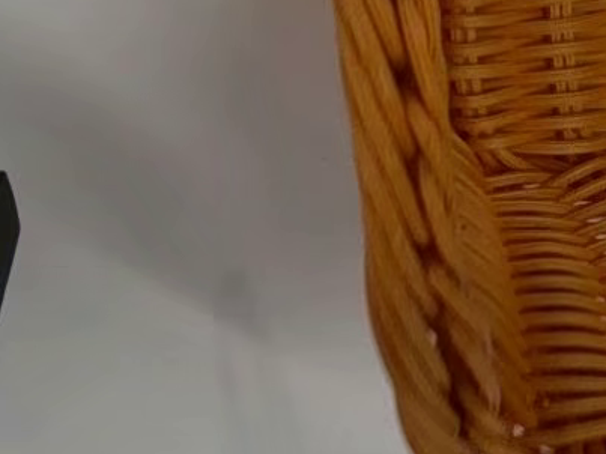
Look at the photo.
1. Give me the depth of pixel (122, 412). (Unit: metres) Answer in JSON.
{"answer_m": 0.233}
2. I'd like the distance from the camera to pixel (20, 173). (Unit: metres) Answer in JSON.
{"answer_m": 0.211}
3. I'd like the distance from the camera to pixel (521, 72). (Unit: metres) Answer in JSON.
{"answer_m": 0.221}
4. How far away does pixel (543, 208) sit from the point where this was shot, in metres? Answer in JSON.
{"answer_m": 0.214}
